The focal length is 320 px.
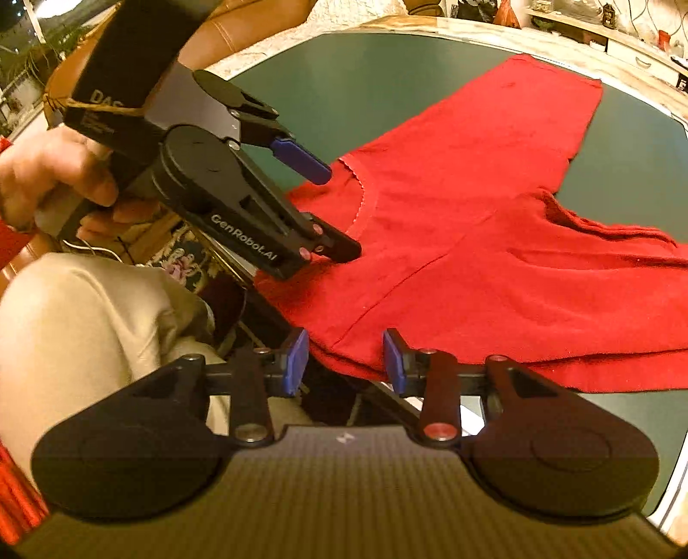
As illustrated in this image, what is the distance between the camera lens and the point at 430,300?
0.186m

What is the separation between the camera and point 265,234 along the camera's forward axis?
138 millimetres

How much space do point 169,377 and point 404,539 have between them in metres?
0.072

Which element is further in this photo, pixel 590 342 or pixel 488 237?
pixel 488 237

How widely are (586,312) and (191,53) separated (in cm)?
175.5

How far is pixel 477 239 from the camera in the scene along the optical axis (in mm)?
204

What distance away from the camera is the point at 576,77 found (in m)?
0.335

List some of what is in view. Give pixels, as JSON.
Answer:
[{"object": "light trouser knee", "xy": [86, 323]}]

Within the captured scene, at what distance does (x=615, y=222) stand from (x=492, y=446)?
250 mm

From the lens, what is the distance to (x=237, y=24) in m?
1.222

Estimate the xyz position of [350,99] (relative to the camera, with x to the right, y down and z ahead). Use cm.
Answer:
(0.3, -22.0, 37.3)

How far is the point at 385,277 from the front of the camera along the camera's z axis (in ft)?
0.664

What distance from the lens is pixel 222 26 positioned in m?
1.191

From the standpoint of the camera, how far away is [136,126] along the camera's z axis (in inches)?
4.25

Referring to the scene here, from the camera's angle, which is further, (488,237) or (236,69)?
(236,69)

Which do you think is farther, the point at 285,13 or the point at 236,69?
the point at 285,13

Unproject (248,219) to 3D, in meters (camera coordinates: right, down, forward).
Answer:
(-0.043, -0.022, 0.132)

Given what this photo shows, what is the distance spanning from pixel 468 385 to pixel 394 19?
3.330ft
